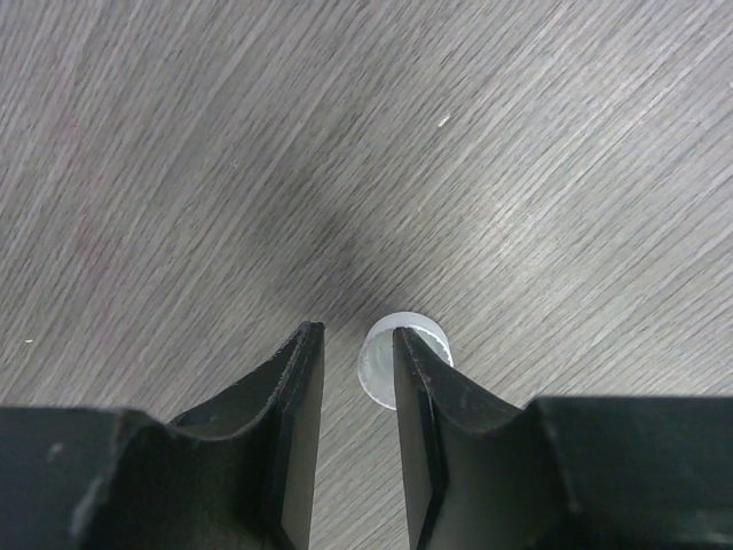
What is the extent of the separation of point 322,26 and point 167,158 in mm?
63

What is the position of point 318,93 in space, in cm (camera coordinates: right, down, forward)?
(-1.4, -5.4, 13.1)

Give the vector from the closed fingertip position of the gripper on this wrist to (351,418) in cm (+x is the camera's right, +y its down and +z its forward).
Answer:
(-0.3, 3.5, 2.2)

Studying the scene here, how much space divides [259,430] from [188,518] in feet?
0.07

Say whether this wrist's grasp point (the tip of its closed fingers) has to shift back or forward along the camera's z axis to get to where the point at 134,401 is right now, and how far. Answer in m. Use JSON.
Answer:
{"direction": "forward", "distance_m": 0.029}

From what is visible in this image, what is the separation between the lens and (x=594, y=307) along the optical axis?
14.6cm

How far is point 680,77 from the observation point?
12.0 cm

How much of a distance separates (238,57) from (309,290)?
7.4 cm

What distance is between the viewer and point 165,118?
0.14 m

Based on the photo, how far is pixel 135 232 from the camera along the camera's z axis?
0.500ft

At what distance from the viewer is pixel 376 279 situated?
0.15 meters

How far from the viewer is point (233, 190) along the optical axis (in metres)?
0.14

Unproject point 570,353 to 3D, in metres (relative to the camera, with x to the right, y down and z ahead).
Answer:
(0.069, 0.026, 0.152)

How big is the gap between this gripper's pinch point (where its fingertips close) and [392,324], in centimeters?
1.2

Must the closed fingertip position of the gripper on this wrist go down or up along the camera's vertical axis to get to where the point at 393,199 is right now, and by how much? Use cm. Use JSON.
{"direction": "up", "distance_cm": 4.2}

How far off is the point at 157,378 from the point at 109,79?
0.11 m

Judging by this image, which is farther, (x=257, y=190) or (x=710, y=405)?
(x=257, y=190)

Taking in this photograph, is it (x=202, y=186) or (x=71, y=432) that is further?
(x=202, y=186)

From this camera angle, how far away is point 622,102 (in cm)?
12.4

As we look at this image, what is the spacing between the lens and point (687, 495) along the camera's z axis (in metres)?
0.03

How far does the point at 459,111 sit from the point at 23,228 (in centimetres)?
15.3

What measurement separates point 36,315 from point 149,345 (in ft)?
0.15

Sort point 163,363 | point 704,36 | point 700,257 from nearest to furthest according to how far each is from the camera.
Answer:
point 704,36, point 700,257, point 163,363

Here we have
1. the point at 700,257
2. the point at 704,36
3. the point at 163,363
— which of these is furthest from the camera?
the point at 163,363

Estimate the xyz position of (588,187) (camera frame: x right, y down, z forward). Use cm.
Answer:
(6.5, -2.7, 13.3)

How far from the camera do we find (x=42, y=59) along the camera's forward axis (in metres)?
0.14
